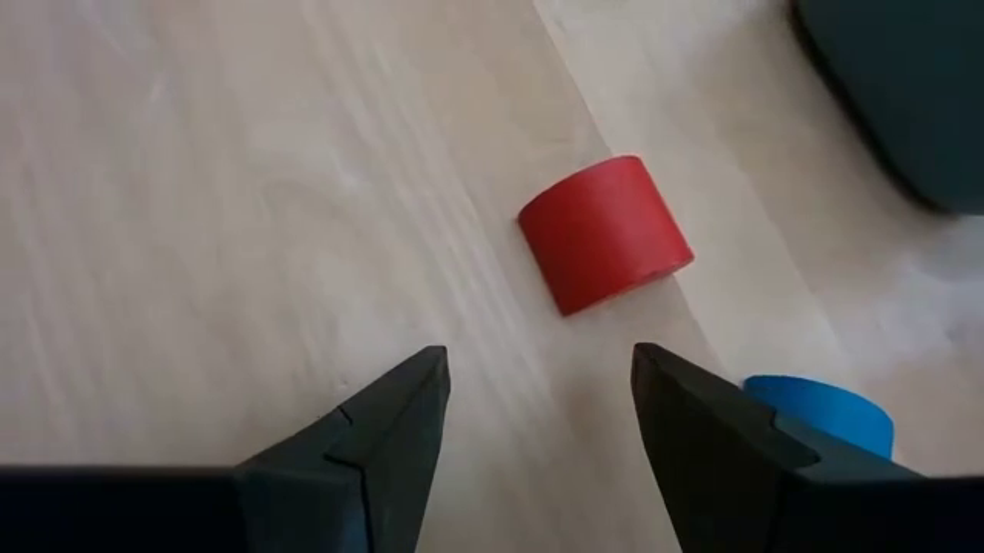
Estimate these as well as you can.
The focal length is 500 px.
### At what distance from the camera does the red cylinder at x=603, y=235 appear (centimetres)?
~11.5 centimetres

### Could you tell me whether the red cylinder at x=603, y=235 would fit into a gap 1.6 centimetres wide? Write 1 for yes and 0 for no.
0

